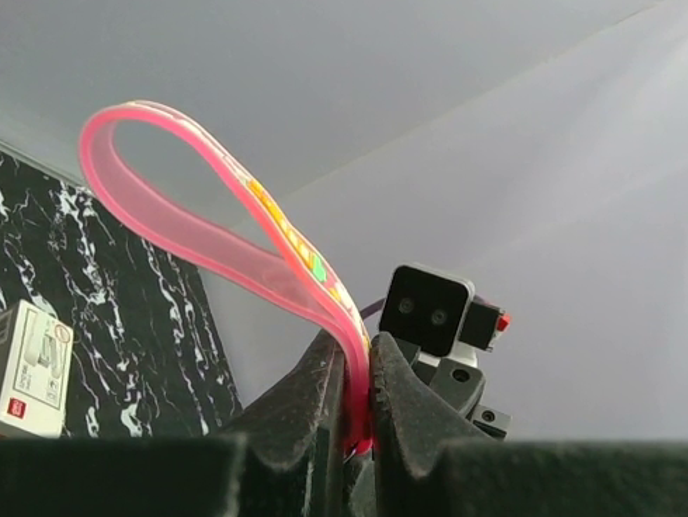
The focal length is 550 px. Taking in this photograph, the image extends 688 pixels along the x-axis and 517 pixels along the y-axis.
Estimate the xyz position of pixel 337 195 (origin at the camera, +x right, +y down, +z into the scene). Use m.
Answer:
(-0.009, -0.099, 0.878)

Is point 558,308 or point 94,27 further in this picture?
point 558,308

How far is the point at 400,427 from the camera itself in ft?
0.264

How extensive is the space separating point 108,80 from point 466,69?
0.476 metres

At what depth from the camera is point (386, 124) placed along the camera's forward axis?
840mm

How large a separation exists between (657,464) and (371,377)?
3.26 inches

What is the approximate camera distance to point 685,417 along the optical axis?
623 millimetres

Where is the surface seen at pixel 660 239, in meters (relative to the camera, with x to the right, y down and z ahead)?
(0.411, -0.025, 0.695)

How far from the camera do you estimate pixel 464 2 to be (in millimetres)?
672

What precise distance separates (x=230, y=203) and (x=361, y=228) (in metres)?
0.211

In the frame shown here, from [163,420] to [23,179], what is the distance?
0.290 meters

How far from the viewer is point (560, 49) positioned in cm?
82.6

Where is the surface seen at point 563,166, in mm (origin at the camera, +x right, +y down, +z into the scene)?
(311, -130, 769)

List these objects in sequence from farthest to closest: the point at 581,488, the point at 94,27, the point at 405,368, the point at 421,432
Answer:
the point at 94,27 > the point at 405,368 > the point at 421,432 > the point at 581,488

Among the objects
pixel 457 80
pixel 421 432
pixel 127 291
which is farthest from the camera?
pixel 457 80

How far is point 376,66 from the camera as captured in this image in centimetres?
72.1

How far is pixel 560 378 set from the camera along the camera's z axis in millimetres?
688

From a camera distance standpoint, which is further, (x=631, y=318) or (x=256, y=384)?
(x=256, y=384)

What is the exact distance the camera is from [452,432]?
0.078m

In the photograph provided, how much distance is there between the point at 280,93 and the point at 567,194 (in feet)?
1.355

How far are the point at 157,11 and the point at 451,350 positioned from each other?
0.454 m

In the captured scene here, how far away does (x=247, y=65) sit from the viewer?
2.112 feet

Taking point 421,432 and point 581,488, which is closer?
point 581,488
